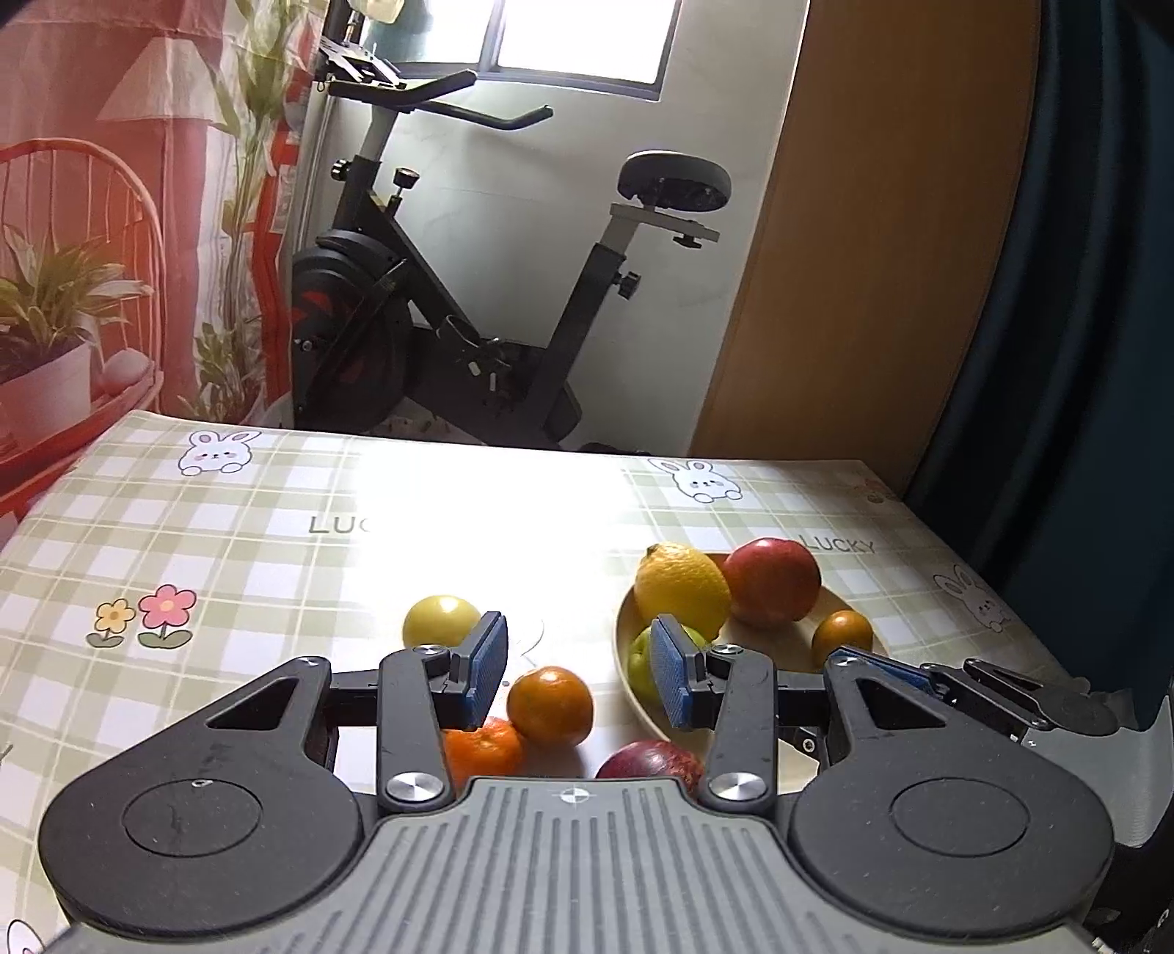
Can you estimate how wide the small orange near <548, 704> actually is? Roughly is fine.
4 centimeters
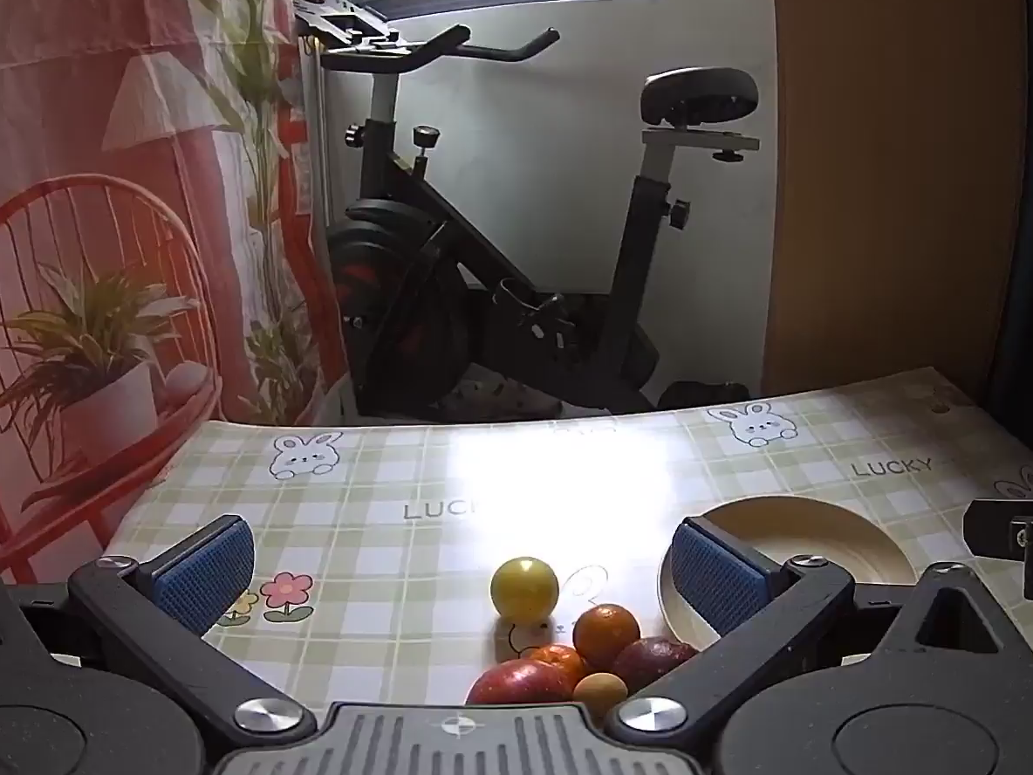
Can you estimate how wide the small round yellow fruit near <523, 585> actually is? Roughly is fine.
4 centimeters
